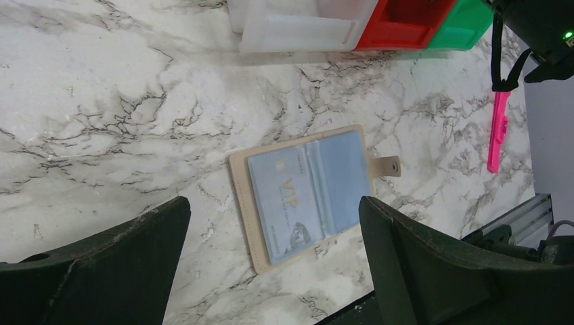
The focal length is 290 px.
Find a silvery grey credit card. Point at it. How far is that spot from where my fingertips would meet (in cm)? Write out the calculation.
Where the fingertips would meet: at (275, 203), depth ≈ 14.9 cm
Silvery grey credit card: at (283, 189), depth ≈ 25.8 cm
Ahead = object depth - fingertip depth = 25.8 - 14.9 = 10.9 cm
Right of the fingertips ≈ 0.2 cm
Down from the fingertips ≈ 0.2 cm
Distance = sqrt(ahead^2 + right^2 + down^2) = sqrt(10.9^2 + 0.2^2 + 0.2^2) = 10.9 cm
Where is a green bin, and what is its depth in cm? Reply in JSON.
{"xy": [467, 23], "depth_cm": 36.5}
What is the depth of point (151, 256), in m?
0.105
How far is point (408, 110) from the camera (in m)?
0.375
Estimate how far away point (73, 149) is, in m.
0.181
